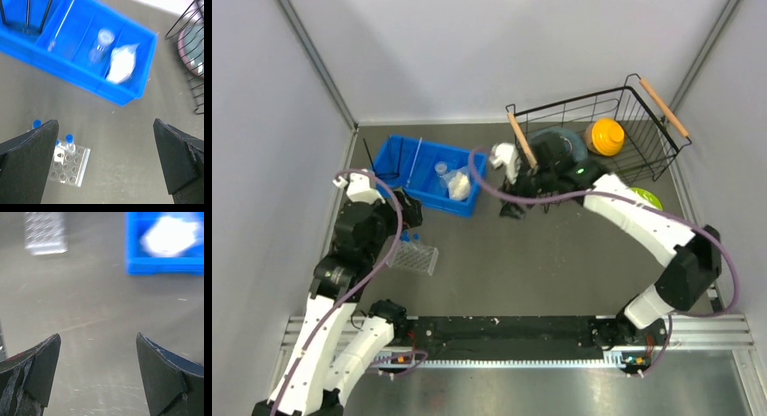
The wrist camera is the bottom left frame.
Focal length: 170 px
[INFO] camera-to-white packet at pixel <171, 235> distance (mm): 294
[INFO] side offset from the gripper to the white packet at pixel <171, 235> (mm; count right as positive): 128
